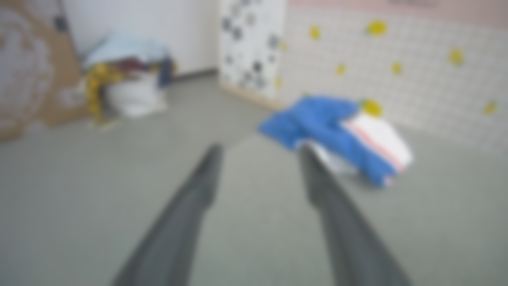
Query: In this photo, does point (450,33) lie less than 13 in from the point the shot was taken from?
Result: No.
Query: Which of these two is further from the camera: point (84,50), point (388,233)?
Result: point (84,50)
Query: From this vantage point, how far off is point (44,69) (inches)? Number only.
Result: 36.5
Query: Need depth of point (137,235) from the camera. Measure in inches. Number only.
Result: 23.0
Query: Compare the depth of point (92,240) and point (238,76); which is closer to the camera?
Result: point (92,240)
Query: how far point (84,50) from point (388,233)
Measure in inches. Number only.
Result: 66.8
